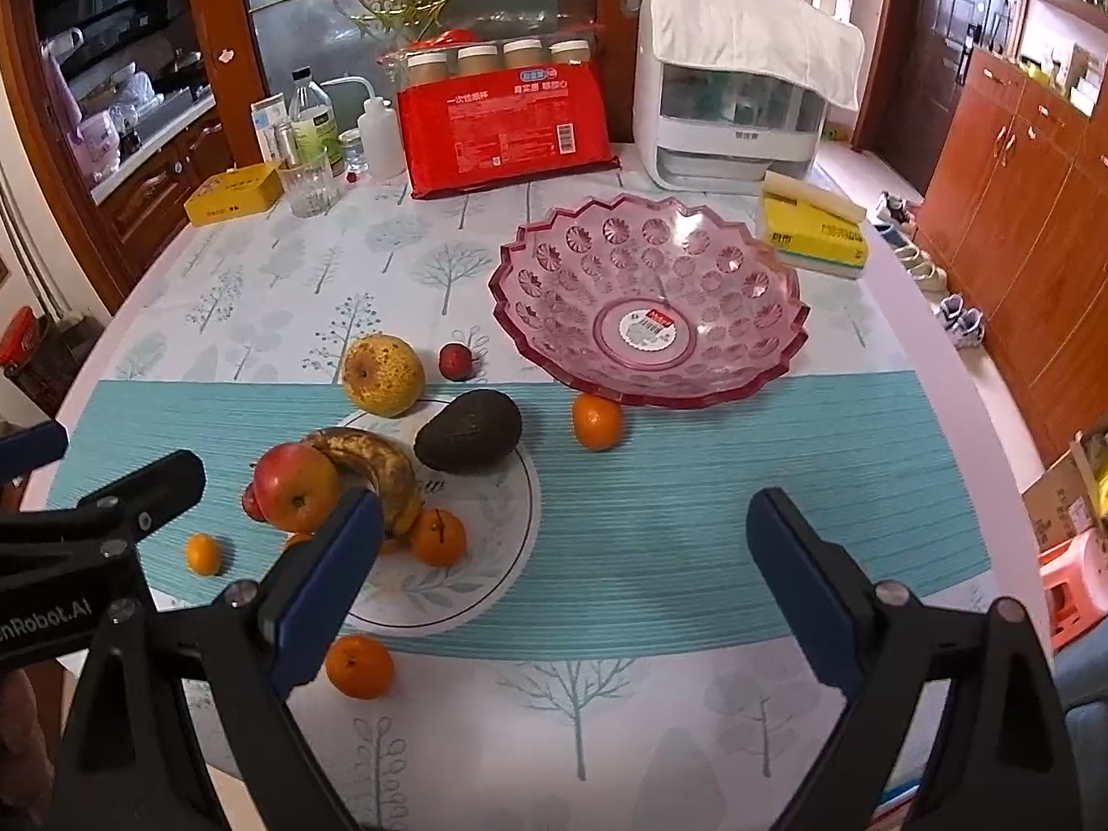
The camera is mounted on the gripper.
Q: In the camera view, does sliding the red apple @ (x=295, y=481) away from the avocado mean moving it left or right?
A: left
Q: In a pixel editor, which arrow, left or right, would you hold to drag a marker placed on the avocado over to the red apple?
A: left
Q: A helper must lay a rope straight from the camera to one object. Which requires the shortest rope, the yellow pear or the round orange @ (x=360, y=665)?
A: the round orange
